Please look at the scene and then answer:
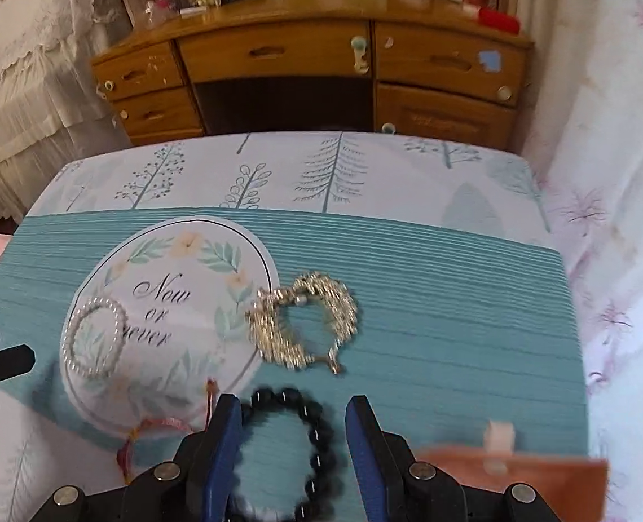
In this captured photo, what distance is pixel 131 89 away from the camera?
0.85m

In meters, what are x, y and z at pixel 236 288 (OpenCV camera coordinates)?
(-0.067, 0.021, 0.266)

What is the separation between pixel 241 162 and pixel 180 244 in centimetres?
12.6

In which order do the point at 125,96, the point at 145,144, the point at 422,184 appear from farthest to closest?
the point at 145,144 > the point at 125,96 > the point at 422,184

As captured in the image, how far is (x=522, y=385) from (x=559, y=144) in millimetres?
433

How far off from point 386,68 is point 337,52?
0.379 ft

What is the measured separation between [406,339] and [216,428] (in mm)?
166

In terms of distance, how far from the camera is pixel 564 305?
0.773 feet

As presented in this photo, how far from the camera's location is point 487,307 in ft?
0.79

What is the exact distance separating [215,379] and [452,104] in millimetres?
793

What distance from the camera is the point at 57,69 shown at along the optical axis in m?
0.75

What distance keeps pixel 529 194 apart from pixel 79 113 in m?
1.24

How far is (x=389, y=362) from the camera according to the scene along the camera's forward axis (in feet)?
0.72

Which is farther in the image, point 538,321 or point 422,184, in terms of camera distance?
point 422,184

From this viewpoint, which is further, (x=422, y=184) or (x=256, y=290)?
(x=422, y=184)

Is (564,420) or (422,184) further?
(422,184)

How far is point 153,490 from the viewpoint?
5.9 centimetres

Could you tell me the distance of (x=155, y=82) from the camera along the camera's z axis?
0.83 metres

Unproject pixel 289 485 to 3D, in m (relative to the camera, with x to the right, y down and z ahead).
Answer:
(-0.017, 0.133, 0.174)

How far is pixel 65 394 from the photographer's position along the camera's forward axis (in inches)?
8.47

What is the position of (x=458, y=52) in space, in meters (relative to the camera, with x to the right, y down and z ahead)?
(0.307, -0.473, 0.621)

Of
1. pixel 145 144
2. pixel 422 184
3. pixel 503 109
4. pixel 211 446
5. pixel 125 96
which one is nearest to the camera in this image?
pixel 211 446

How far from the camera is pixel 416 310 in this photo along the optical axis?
0.24 m
